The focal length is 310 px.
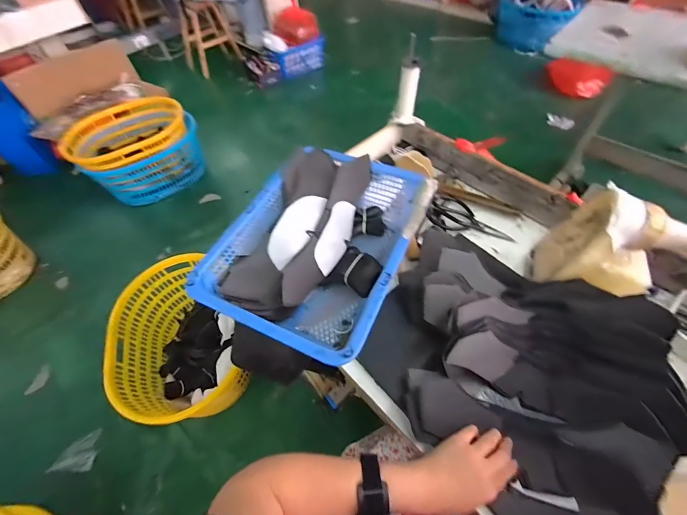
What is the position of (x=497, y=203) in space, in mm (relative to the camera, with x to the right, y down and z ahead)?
(353, -123, 720)

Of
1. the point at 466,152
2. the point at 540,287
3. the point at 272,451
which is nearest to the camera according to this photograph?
the point at 540,287

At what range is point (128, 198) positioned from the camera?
1858 millimetres

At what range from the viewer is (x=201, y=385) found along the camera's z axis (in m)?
1.229

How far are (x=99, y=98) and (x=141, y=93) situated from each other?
0.258 m

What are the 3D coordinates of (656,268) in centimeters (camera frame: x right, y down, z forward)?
(59.1, 2.0, 59.4)

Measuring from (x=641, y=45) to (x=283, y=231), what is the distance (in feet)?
4.731

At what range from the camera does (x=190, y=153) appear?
1860mm

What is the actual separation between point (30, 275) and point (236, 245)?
75.37 inches

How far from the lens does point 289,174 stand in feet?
2.033

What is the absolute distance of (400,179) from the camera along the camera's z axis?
2.073ft

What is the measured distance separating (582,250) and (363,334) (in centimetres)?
37.4

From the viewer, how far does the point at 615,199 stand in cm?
44.6

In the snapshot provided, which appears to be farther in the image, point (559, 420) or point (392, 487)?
point (559, 420)

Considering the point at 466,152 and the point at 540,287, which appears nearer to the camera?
the point at 540,287

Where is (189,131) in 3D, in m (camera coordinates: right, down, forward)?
(-0.902, -0.742, 1.846)

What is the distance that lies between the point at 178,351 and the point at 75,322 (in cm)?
51.4

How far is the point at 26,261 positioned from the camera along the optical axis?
1669 millimetres

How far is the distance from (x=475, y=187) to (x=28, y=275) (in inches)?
88.74

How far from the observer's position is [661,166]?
1604 millimetres

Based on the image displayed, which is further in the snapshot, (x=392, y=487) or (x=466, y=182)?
(x=466, y=182)

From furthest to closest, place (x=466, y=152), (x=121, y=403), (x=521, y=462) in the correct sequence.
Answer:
(x=121, y=403) → (x=466, y=152) → (x=521, y=462)

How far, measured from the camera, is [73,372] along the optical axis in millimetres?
1356
